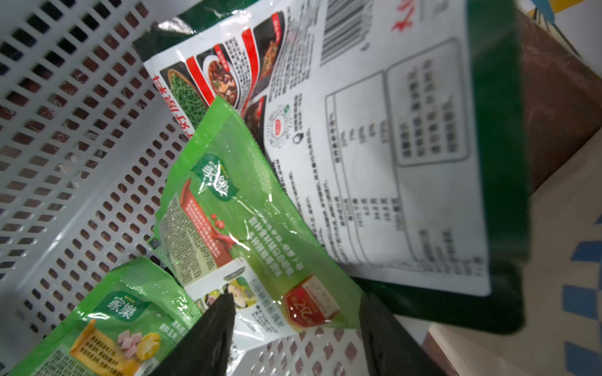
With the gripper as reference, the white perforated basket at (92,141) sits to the left.
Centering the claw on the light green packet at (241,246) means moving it 2.9 centimeters to the left and 1.3 centimeters up.
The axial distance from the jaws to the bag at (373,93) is 0.7 centimeters.
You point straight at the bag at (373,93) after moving 2.3 centimeters to the right and 8.2 centimeters up.
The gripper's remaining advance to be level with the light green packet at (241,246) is 2.1 centimeters.
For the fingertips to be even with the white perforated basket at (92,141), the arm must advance 10.3 centimeters.
